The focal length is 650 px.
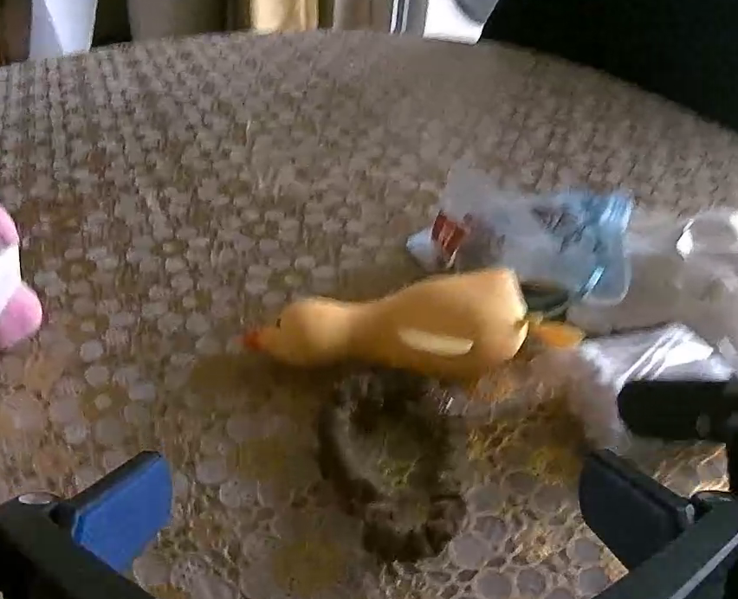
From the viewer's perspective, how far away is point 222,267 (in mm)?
310

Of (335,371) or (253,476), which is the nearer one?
(253,476)

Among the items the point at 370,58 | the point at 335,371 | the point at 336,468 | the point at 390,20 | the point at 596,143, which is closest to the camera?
the point at 336,468

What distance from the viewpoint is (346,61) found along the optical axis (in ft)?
1.809

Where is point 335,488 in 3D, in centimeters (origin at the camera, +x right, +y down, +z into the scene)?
(-1.2, 6.6, 21.9)

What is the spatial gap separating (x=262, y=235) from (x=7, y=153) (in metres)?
0.214

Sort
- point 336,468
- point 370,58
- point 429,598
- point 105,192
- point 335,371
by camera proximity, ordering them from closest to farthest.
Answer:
point 429,598 < point 336,468 < point 335,371 < point 105,192 < point 370,58

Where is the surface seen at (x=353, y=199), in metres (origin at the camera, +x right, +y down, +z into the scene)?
(-0.009, -0.057, 0.368)

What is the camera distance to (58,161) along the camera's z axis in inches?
15.08

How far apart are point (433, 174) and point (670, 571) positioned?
348mm

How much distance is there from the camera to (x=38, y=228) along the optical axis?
325 mm

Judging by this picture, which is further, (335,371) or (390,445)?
(335,371)

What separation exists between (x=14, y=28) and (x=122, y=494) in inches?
65.48

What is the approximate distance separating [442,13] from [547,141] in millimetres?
1467

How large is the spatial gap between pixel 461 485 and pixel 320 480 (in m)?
0.050

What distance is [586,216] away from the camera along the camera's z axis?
0.318 metres

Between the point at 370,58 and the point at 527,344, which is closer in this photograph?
the point at 527,344

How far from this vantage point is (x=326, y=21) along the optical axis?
5.230ft

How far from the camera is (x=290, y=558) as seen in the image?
19.6 cm

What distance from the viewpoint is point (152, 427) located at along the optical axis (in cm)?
23.2

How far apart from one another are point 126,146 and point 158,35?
1416 mm

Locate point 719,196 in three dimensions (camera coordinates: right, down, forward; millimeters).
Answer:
(258, -77, 424)

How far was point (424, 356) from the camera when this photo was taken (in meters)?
0.239
